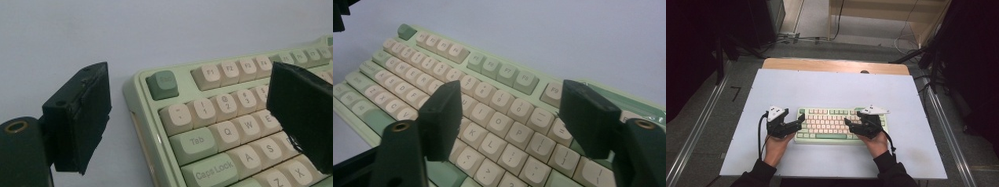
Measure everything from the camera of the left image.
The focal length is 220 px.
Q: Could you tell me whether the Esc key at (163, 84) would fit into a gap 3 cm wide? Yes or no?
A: yes
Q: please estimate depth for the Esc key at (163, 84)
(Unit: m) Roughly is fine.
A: 0.15 m
